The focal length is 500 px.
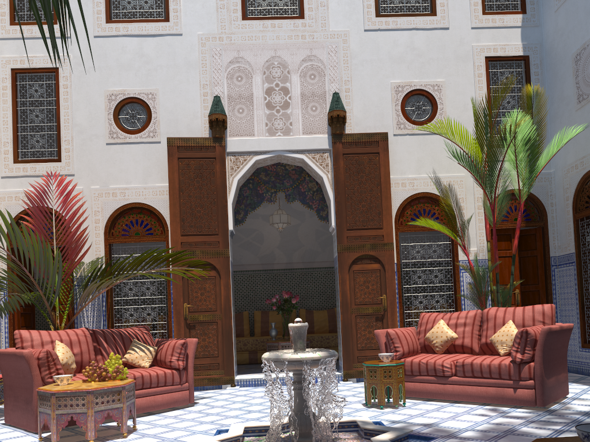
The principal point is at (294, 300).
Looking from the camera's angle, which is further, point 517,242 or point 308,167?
point 308,167

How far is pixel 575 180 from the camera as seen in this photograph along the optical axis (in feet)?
15.9

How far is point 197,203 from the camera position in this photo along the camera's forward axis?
5027 mm

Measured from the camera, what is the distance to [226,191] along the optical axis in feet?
16.6

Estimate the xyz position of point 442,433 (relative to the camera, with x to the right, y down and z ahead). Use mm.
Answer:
(812, 735, 2784)

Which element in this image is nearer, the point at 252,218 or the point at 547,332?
the point at 547,332

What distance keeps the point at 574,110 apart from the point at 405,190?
5.65 feet

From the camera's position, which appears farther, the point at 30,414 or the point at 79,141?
the point at 79,141

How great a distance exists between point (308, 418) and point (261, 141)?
3.40 m

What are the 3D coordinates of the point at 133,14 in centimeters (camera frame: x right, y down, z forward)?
(-238, -423, 745)

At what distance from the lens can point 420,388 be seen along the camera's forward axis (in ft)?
12.7

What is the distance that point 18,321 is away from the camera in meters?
5.07

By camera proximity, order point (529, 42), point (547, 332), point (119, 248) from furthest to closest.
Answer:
1. point (119, 248)
2. point (529, 42)
3. point (547, 332)

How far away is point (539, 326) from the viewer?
3515 mm

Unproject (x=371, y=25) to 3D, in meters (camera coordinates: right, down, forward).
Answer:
(0.79, -2.87, 5.24)

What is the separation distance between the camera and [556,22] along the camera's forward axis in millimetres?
5059

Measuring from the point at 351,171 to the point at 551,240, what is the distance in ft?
7.21

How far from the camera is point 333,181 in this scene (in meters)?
5.16

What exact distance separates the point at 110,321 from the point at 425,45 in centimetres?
431

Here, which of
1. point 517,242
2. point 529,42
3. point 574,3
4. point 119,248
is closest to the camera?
point 517,242

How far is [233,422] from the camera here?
338cm

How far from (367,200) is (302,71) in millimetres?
1502

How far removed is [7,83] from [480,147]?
4.66 meters
